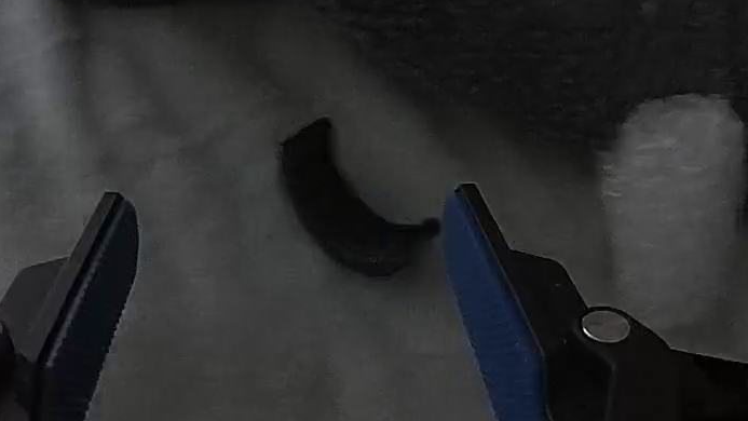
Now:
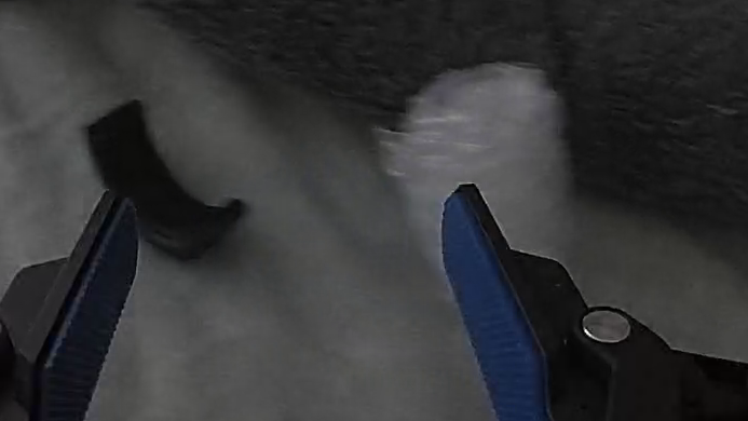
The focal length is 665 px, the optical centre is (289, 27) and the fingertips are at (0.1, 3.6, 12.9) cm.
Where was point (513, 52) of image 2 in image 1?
[698, 84]
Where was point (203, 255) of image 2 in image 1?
[395, 272]
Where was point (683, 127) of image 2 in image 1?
out of view
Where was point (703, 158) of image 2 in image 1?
out of view
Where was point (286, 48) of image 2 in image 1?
[492, 72]
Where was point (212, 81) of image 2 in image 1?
[383, 100]
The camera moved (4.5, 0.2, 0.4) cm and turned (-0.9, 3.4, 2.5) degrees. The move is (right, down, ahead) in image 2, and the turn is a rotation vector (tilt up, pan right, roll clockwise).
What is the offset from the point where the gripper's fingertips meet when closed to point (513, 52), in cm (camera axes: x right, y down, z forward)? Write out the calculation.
In image 1: (698, 84)
Lens distortion: too large to triangulate
Estimated depth ≈ 15.1 cm
Right of the camera ≈ 5.3 cm
Down from the camera ≈ 0.6 cm
Offset = (right, down, depth) - fingertips = (5.3, 0.6, 15.1) - (0.1, 3.6, 12.9) = (5.2, -3.0, 2.2) cm
Between the fingers? no
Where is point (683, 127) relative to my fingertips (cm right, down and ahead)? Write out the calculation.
In image 1: out of view, so can't triangulate
Estimated depth ≈ 13.6 cm
Right of the camera ≈ 9.3 cm
Down from the camera ≈ 2.4 cm
Offset = (right, down, depth) - fingertips = (9.3, 2.4, 13.6) - (0.1, 3.6, 12.9) = (9.2, -1.2, 0.7) cm
Between the fingers? no
